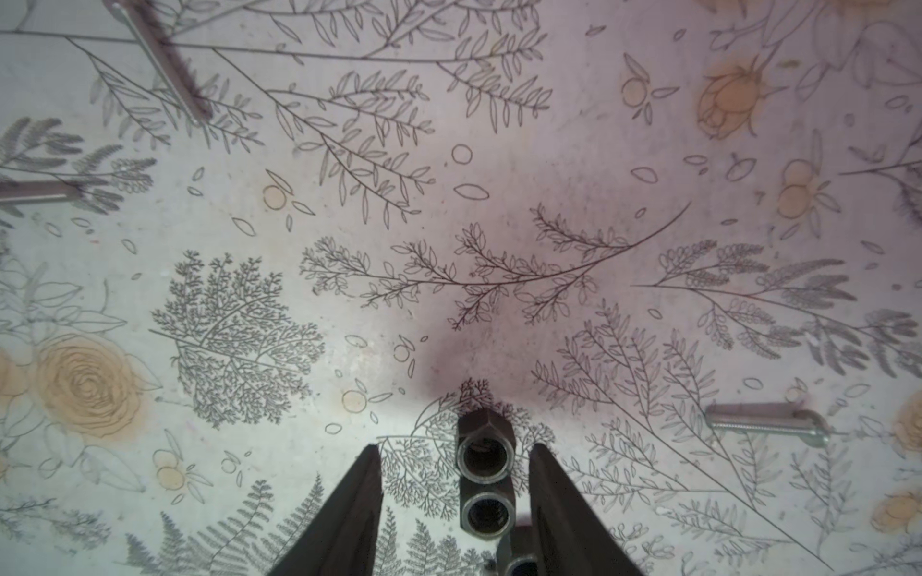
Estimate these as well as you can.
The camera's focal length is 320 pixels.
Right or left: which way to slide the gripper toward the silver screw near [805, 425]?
The silver screw near [805, 425]? right.
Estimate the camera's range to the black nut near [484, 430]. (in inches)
It's about 4.4 in away.
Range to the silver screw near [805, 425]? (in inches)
The depth is 4.6 in.
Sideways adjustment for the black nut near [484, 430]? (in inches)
Estimate: 0.4 in to the right.
